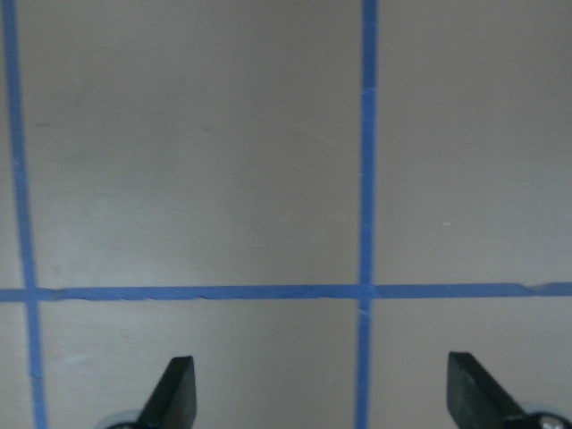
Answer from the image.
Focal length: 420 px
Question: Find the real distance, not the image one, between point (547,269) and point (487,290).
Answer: 1.7 inches

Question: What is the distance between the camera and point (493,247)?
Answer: 11.2 inches

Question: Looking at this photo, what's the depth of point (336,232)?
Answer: 11.3 inches

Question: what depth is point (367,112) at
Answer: 10.9 inches

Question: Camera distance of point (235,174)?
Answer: 11.2 inches

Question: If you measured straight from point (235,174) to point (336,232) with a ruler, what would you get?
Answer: 3.1 inches

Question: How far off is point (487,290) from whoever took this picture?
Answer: 11.3 inches

